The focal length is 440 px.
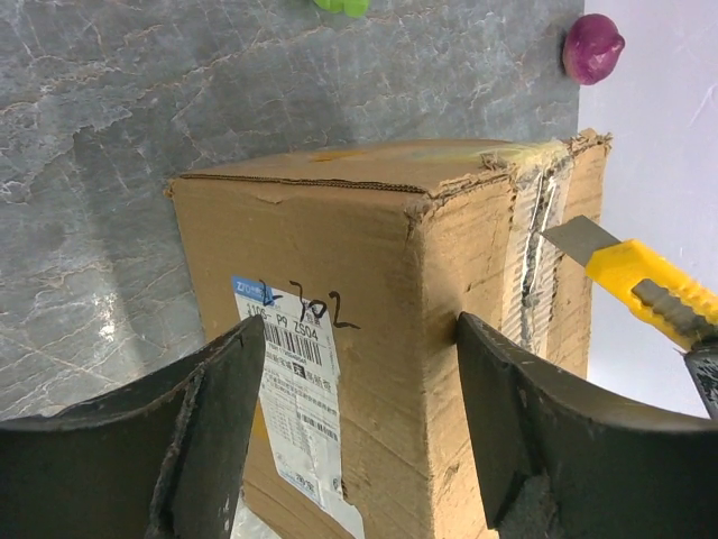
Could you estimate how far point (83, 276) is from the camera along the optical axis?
22.2cm

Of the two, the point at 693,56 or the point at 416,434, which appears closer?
the point at 416,434

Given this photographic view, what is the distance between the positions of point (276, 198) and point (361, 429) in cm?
9.4

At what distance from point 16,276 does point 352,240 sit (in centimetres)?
17.1

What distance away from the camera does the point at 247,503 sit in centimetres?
30.0

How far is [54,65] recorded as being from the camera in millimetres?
199

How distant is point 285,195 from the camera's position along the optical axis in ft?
0.533

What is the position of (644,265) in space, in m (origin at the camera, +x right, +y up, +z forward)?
(0.098, 0.002, 0.154)

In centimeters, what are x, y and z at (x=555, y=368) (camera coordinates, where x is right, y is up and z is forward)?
(4.3, -2.2, 9.9)

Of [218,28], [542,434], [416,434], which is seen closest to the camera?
[542,434]

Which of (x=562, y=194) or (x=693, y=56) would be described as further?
(x=693, y=56)

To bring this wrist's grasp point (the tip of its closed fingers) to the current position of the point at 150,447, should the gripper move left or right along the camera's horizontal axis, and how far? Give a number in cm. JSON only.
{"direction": "left", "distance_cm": 3.2}

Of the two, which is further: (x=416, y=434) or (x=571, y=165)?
(x=571, y=165)

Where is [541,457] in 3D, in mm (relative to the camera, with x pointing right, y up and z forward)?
(32, -34, 79)

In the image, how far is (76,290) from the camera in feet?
0.724

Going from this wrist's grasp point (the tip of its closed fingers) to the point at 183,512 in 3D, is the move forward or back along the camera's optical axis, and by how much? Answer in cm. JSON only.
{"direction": "back", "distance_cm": 6.7}

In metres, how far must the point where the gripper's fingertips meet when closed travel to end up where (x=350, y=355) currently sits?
0.017

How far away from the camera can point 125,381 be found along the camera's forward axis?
24.5 centimetres

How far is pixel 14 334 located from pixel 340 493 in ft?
0.560

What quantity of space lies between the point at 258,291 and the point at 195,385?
109 millimetres

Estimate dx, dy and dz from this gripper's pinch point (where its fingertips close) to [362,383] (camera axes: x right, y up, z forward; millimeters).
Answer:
(1, -22, 11)

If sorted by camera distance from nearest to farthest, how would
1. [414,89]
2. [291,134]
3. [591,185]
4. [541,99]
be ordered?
1. [591,185]
2. [291,134]
3. [414,89]
4. [541,99]

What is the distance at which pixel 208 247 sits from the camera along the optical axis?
0.734ft

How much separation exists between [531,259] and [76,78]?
223 mm

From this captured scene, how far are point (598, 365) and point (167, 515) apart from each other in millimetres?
807

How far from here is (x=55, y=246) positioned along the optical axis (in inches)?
8.32

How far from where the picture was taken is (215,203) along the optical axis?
0.665 feet
